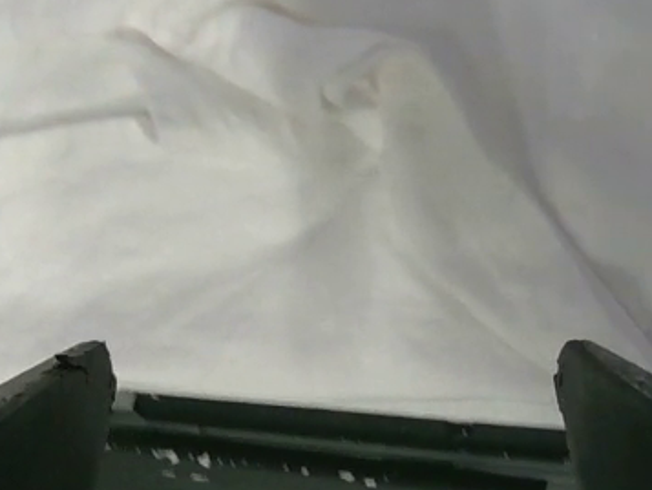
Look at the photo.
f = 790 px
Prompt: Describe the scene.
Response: A rumpled white cloth with soft folds and creases fills most of the view. Along the bottom is a dark edge with pale, chipped-looking specks. A dark gripper finger with a worn tip shows at each lower corner.

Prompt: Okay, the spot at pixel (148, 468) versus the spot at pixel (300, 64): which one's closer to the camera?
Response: the spot at pixel (300, 64)

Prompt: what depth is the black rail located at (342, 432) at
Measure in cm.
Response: ~27.1 cm

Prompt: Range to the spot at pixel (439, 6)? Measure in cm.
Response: ~21.6 cm

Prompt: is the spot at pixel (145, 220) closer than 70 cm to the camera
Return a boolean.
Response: true

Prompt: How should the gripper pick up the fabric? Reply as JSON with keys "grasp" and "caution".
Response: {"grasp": "pinch a raised fold between the fingers and lift slowly", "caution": "avoid snagging the fabric on the rough fingertips"}

